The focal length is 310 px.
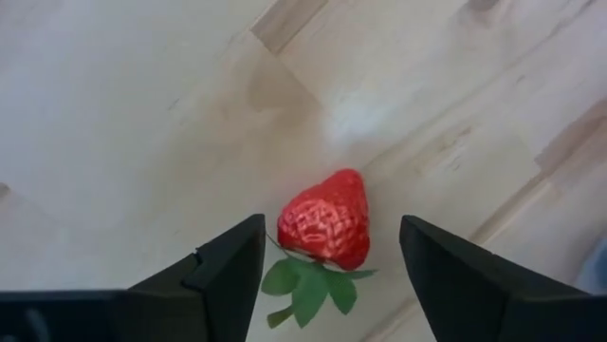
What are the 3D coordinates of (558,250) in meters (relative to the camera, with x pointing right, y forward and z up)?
(0.117, 0.141, -0.035)

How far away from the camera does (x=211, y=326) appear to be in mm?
62

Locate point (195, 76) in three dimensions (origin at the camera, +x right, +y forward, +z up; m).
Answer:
(-0.038, 0.105, 0.034)

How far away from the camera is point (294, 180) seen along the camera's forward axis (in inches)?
4.67

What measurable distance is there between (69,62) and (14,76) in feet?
0.06

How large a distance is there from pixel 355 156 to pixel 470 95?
51mm

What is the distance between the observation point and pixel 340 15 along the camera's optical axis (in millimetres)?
106

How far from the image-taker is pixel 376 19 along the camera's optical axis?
4.23 inches

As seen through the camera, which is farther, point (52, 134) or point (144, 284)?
point (52, 134)

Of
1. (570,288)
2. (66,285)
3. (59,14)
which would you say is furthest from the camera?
(66,285)

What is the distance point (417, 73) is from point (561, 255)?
0.11 m

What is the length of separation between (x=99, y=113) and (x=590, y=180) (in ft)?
0.66

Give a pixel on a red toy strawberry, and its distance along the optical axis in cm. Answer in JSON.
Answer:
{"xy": [325, 220], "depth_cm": 9.8}

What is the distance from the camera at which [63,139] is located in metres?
0.10

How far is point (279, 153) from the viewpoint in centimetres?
11.5

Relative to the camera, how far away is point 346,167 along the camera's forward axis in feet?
0.39

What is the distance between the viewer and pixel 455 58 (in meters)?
0.11
